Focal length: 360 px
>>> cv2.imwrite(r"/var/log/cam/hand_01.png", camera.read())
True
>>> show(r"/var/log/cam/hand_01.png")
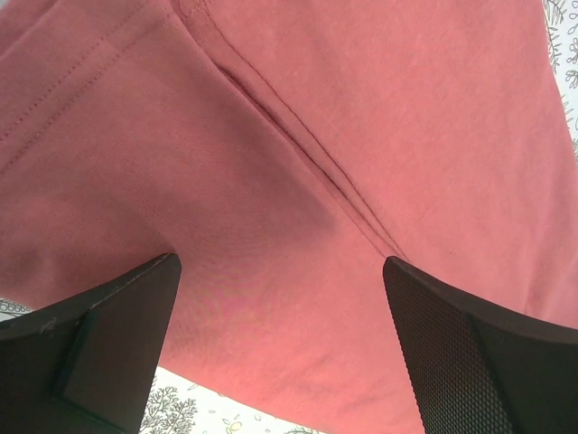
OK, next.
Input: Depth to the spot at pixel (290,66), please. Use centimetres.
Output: 14.1 cm
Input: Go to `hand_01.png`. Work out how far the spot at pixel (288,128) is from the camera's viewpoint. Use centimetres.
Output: 15.1 cm
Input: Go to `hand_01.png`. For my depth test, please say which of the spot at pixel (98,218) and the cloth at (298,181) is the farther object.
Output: The cloth at (298,181)
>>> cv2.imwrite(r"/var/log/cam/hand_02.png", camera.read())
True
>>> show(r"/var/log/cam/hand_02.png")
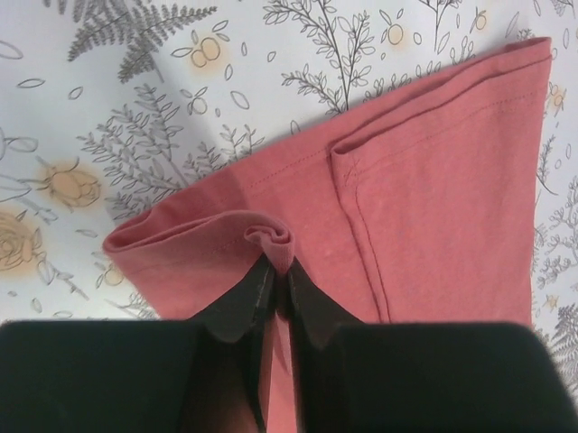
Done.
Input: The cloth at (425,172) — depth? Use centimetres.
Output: 20.8 cm
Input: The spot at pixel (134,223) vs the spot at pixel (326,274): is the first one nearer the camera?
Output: Yep
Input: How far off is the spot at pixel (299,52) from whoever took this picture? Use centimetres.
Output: 16.4 cm
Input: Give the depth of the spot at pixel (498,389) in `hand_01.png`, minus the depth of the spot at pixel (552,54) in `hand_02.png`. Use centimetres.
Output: -14.5 cm
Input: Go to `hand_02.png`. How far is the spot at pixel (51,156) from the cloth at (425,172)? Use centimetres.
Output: 19.1 cm
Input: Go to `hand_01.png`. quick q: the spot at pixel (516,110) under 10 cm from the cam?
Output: Nope
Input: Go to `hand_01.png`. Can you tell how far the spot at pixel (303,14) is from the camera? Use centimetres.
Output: 13.5 cm
